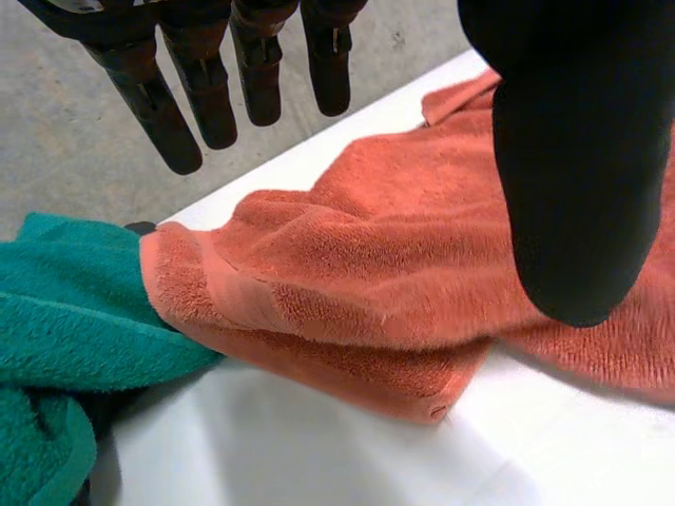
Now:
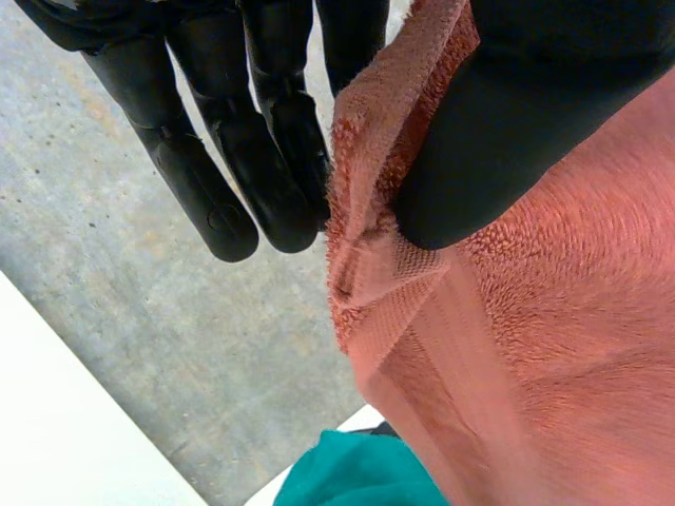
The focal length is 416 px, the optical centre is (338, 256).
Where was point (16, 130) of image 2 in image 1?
out of view
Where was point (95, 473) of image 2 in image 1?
out of view
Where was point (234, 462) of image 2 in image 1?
out of view
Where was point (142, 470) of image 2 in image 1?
out of view
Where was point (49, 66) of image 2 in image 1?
out of view
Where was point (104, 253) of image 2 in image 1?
out of view
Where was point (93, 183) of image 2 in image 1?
out of view
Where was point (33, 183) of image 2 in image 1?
out of view
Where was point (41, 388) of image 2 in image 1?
out of view
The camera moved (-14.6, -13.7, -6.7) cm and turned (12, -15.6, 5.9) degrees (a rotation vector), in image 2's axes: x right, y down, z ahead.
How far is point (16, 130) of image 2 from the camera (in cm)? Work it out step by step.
Same point in image 1: out of view, so can't triangulate
Depth by eye: about 52.2 cm
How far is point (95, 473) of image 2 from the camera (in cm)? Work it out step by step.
Same point in image 1: out of view, so can't triangulate
Depth by eye: about 57.4 cm
